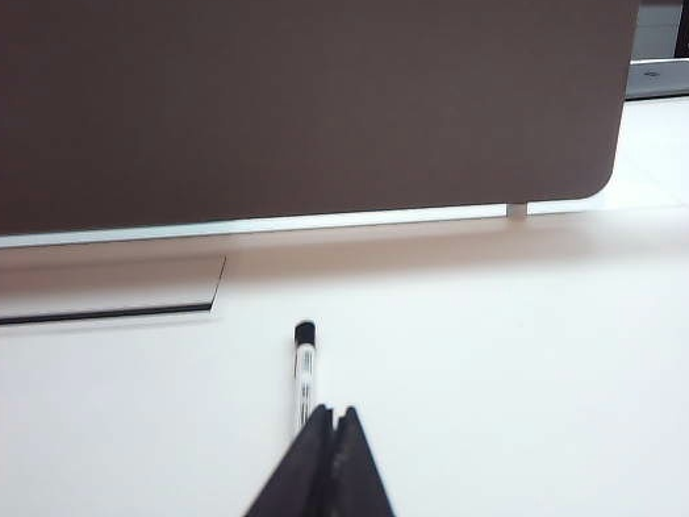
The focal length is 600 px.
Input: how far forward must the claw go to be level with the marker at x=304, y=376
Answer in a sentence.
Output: In the pointing direction, the distance still to close between the jaws and the marker at x=304, y=376 is 24.5 centimeters.
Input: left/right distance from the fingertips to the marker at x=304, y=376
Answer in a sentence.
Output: The lateral move that lines the hand up with the marker at x=304, y=376 is 6.3 centimeters left.
